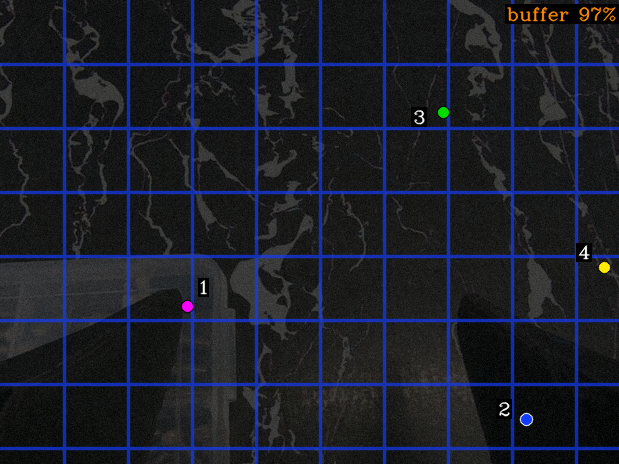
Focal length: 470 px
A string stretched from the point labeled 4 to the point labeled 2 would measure 15.2 cm.
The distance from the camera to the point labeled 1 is 17.3 cm.
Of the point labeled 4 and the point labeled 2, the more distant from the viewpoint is the point labeled 4.
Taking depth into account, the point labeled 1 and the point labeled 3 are 16.8 cm apart.
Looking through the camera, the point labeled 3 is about 25.1 cm away.
